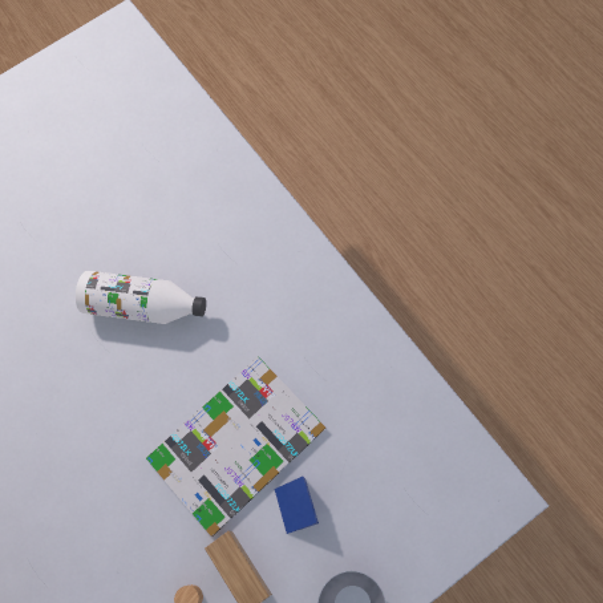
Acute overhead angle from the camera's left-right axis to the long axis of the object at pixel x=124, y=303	10°
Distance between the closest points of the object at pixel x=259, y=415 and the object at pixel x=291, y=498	0.012 meters
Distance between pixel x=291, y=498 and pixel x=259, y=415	0.132 meters
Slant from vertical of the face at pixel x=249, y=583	90°
